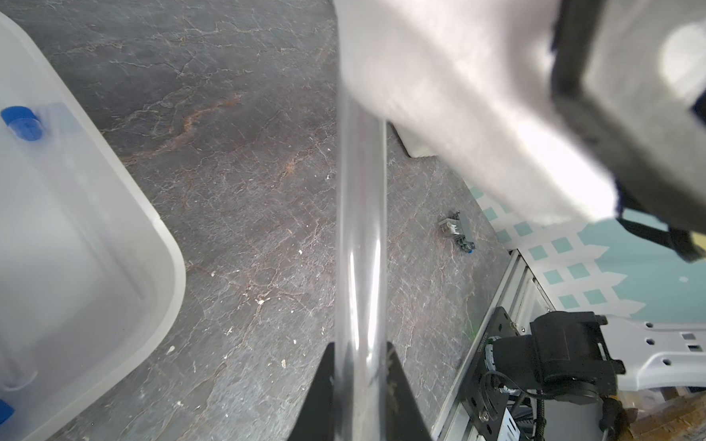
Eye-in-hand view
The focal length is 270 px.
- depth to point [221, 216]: 26 cm
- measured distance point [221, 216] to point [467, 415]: 37 cm
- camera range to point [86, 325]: 18 cm
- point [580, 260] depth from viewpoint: 56 cm
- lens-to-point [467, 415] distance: 34 cm
